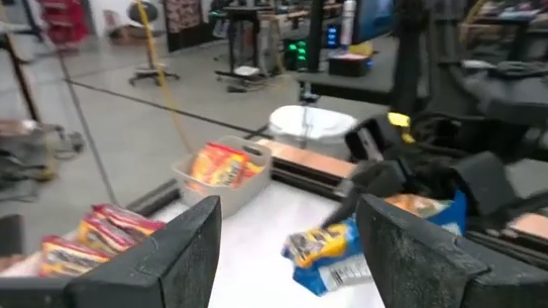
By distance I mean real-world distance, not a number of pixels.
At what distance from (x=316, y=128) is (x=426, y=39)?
3.749ft

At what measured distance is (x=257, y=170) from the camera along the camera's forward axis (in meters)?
0.717

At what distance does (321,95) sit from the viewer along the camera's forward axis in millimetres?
1085

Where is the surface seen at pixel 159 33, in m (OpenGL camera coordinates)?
(-2.020, 2.123, -5.673)

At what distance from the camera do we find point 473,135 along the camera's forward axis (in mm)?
310

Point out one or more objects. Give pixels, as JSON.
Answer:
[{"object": "packet", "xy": [329, 252]}]

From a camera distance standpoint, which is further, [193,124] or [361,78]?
[193,124]

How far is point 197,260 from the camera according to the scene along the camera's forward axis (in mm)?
78

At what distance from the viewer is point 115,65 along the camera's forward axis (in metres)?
5.223

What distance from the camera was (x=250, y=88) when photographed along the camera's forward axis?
4.317 m

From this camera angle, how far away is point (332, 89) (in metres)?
1.044

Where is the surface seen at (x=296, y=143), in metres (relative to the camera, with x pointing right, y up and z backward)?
(0.102, 0.047, -1.544)

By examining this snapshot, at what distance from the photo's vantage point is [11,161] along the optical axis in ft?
7.947

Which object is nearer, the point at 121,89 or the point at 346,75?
the point at 346,75

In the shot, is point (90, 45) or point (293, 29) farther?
point (90, 45)

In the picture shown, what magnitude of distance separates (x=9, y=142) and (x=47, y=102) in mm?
1315

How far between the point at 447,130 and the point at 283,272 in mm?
321

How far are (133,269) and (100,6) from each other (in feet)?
22.561
